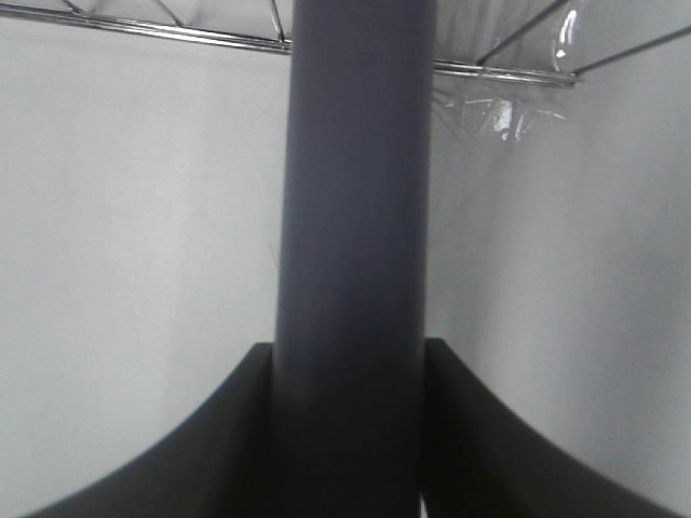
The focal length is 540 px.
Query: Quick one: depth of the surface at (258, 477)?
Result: It's about 9.9 cm away.
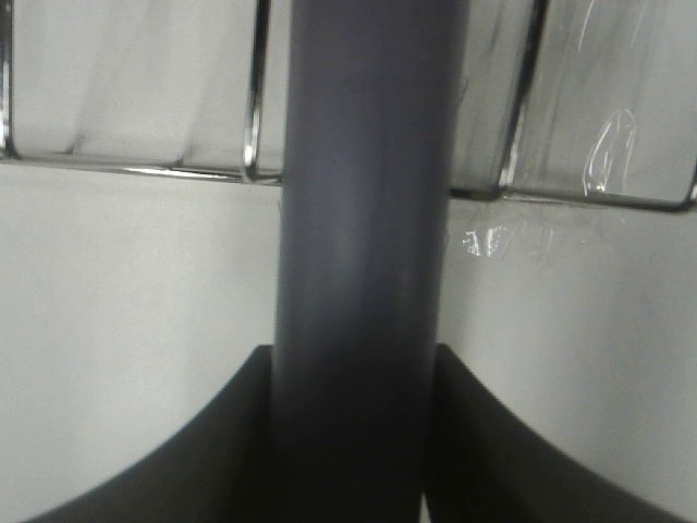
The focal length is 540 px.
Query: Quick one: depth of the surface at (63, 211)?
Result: It's about 18.9 cm away.
